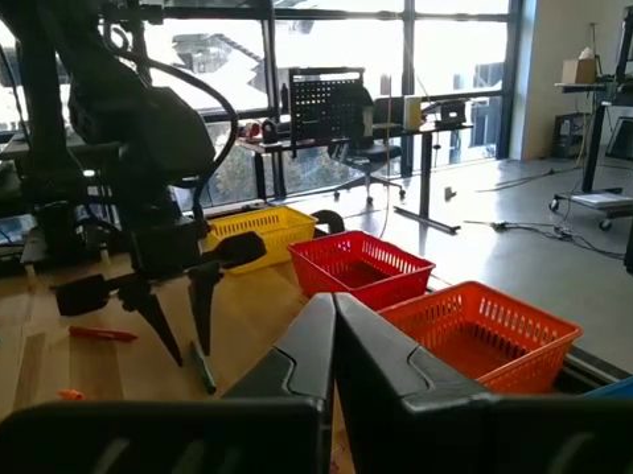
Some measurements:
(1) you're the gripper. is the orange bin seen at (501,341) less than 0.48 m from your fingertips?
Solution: Yes
